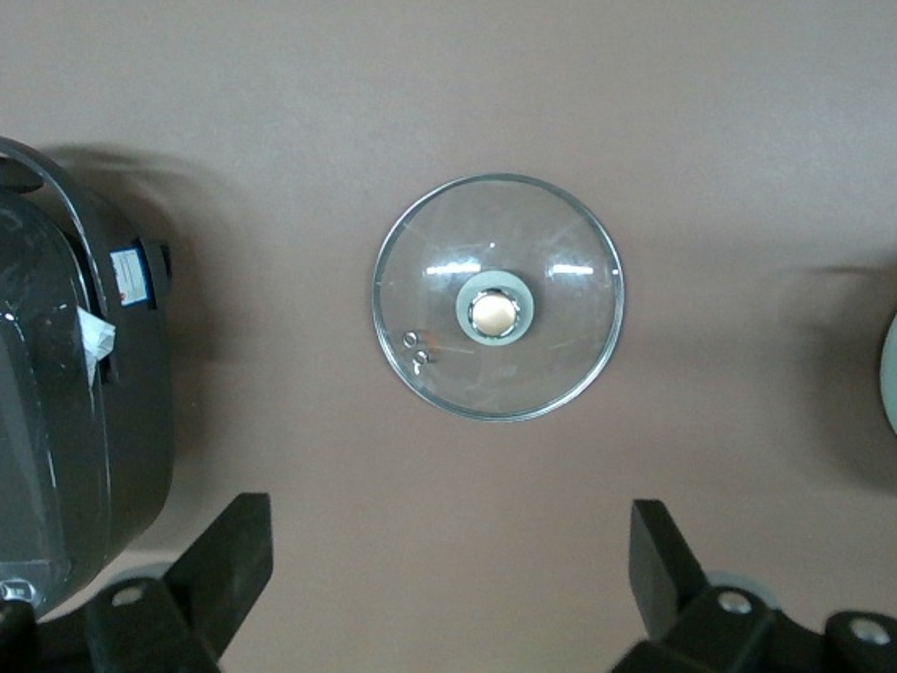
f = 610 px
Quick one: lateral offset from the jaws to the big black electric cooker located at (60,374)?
303 mm left.
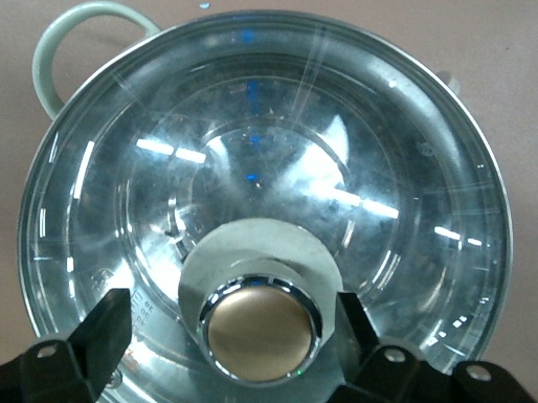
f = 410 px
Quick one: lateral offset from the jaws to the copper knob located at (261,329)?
11 mm right.
